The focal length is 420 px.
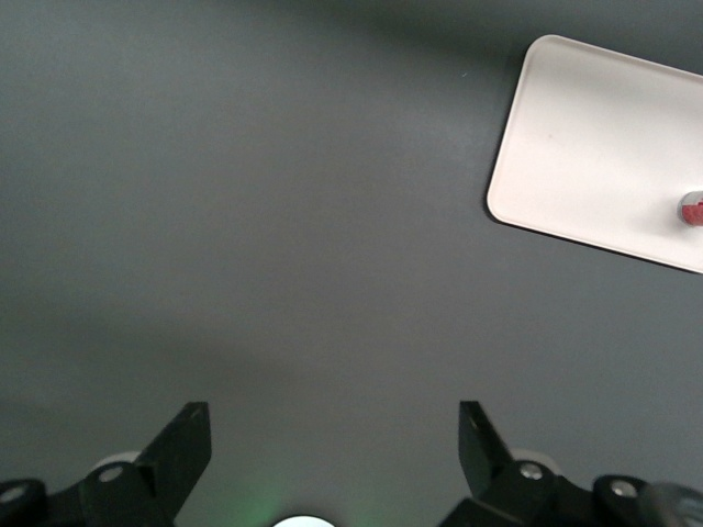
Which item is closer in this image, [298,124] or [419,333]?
[298,124]

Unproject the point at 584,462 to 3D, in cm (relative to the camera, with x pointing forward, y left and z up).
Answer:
(66.3, -36.1, -31.5)

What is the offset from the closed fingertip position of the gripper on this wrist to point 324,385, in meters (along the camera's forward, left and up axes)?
(0.480, 0.038, -0.129)

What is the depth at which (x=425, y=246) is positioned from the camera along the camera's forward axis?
0.61 meters

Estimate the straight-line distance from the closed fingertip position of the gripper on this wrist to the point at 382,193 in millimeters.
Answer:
475

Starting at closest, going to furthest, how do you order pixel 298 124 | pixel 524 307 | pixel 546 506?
1. pixel 546 506
2. pixel 298 124
3. pixel 524 307

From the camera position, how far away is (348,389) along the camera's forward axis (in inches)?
25.06

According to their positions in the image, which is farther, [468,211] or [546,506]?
[468,211]

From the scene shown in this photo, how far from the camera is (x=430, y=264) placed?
61.6 centimetres

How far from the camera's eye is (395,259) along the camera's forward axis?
61.4cm

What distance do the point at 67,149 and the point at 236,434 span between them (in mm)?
474

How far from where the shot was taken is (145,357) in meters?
0.62

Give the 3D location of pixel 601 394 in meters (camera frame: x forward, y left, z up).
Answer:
(0.650, -0.379, -0.202)

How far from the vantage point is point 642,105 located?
0.59 m

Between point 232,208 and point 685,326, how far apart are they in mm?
702

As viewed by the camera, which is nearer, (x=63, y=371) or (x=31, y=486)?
(x=31, y=486)

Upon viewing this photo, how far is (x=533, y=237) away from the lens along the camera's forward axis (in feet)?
2.02

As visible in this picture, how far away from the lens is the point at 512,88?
58.7 cm

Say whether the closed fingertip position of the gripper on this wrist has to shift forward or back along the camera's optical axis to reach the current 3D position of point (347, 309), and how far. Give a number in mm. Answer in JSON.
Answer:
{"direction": "forward", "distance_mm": 466}

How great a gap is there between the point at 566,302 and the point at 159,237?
60.1cm

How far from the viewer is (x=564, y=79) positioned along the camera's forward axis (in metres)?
0.58

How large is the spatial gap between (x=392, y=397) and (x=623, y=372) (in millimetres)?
358

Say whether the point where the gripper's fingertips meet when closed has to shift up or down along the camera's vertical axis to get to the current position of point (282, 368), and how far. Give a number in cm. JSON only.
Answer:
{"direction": "down", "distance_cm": 10.2}

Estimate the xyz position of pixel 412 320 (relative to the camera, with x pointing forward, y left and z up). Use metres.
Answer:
(0.626, -0.083, -0.083)

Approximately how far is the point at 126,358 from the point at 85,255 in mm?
161

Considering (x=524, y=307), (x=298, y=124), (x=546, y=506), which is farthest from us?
(x=524, y=307)

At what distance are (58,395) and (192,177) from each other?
38.4 centimetres
